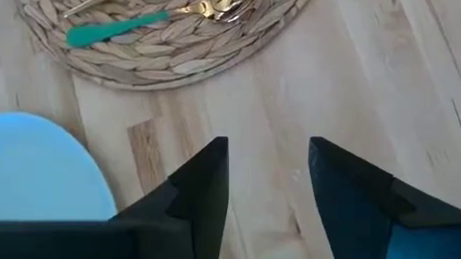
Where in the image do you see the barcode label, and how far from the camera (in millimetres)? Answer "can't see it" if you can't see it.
can't see it
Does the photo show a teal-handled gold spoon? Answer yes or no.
Yes.
